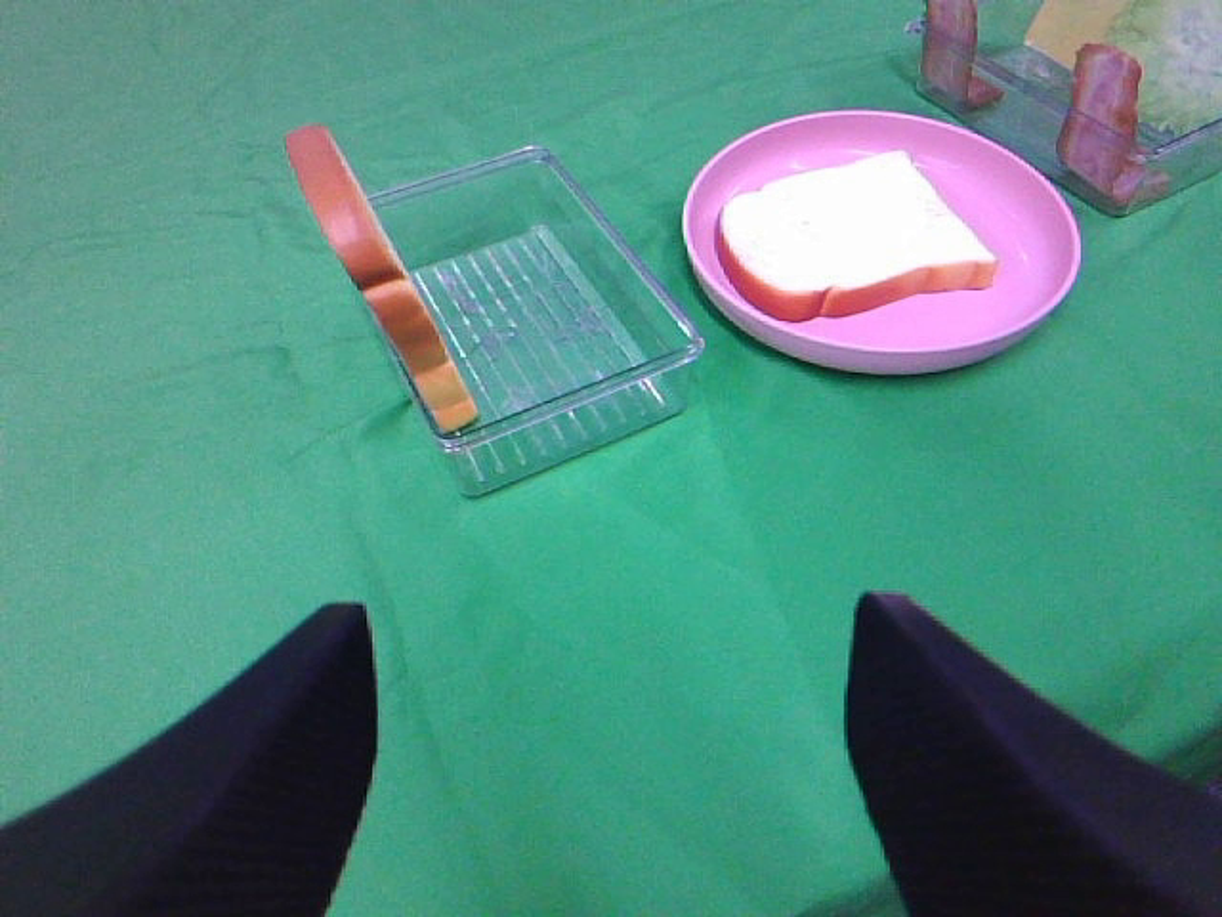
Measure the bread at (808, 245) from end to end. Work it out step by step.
Actual span ≈ 13.4 cm
Edges: (720, 263), (956, 215)
Apparent span = √((956 - 720)² + (263 - 215)²) = 241 px
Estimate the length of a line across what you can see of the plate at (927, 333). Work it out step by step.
Actual span ≈ 20.6 cm
Edges: (686, 241), (1079, 241)
Apparent span = 1079 - 686 = 393 px
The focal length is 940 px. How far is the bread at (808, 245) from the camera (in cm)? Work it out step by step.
Distance = focal length × actual span / apparent span = 940 × 13.4 / 241 = 52.3 cm
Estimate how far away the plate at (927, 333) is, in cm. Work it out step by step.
Distance = focal length × actual span / apparent span = 940 × 20.6 / 393 = 49.3 cm
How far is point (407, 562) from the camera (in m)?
0.422
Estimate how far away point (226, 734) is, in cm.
8.5
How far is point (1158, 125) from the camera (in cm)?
60.8
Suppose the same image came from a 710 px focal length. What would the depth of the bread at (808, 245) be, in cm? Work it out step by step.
Distance = focal length × actual span / apparent span = 710 × 13.4 / 241 = 39.5 cm
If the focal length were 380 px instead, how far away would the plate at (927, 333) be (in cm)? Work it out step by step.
Distance = focal length × actual span / apparent span = 380 × 20.6 / 393 = 19.9 cm
